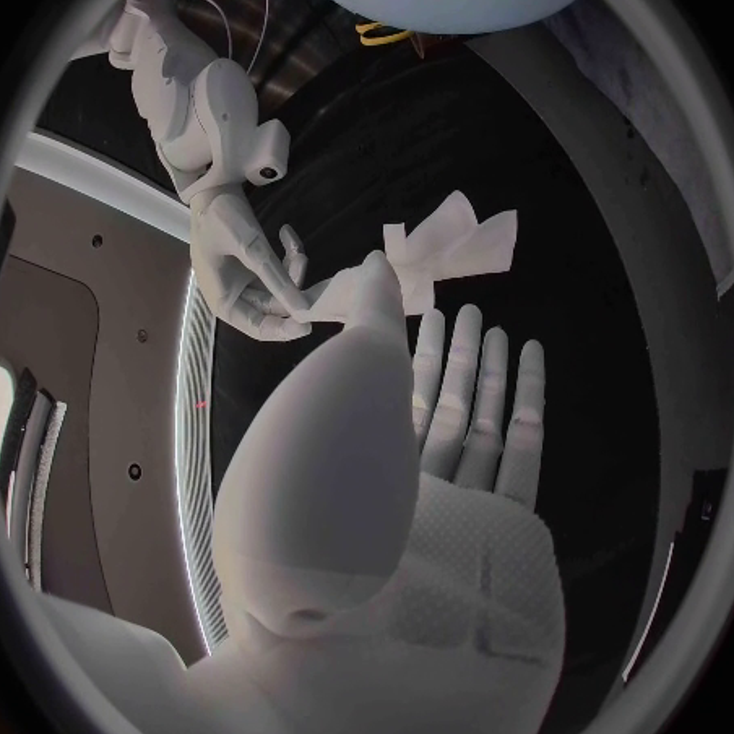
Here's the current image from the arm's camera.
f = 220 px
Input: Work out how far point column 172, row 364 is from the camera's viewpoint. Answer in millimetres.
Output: 1037 mm
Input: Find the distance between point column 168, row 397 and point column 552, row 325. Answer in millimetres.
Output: 1716 mm
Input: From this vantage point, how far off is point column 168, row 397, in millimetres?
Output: 997 mm
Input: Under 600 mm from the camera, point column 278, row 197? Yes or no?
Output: no
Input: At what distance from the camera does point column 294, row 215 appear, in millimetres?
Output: 886 mm
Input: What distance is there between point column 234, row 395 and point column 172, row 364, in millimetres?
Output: 472 mm
